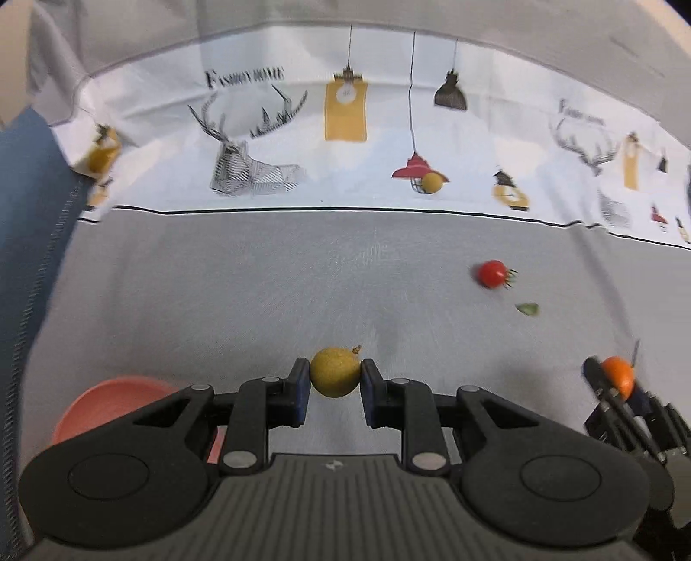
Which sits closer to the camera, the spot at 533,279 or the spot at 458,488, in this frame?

the spot at 458,488

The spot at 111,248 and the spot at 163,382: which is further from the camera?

the spot at 111,248

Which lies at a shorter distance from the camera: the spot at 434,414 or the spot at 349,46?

the spot at 434,414

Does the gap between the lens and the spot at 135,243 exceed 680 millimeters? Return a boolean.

false

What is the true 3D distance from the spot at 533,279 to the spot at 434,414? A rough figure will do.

330 millimeters

